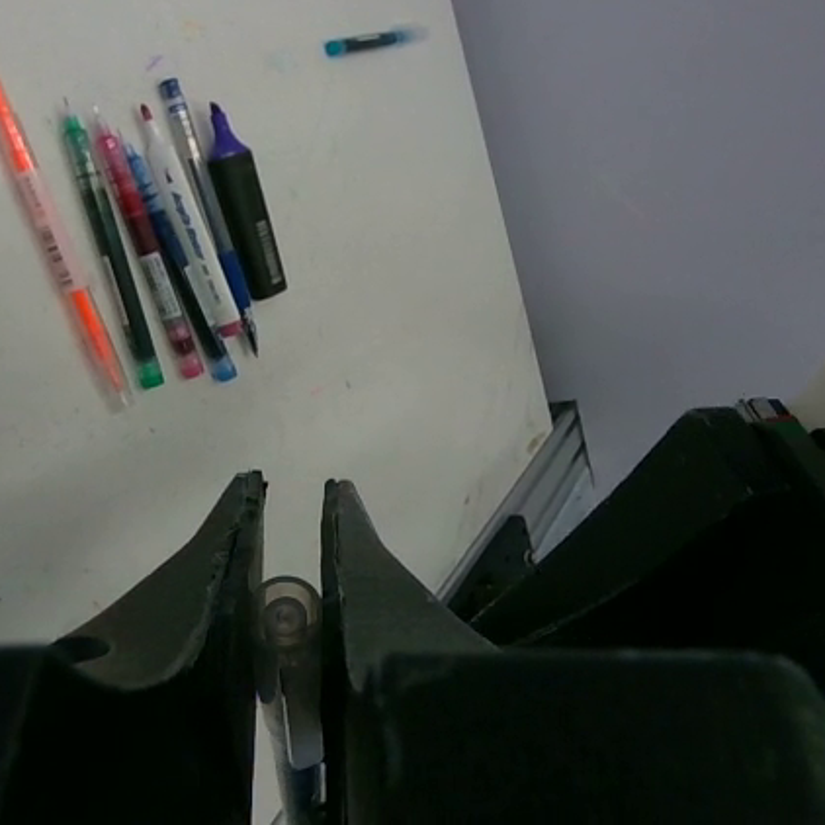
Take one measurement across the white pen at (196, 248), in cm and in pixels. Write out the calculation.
Physical span ≈ 11.1 cm
Opposite edges: (143, 104), (228, 335)
Apparent span = sqrt((228 - 143)^2 + (335 - 104)^2) = 246 px
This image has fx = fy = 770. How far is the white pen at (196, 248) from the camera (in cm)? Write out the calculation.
Depth = focal length * physical span / apparent span = 770 * 11.1 / 246 = 34.7 cm
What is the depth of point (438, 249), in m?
0.58
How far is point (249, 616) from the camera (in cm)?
10.1
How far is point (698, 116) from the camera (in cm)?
63.2
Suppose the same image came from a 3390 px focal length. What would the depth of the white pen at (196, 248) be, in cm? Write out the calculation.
Depth = focal length * physical span / apparent span = 3390 * 11.1 / 246 = 153.0 cm
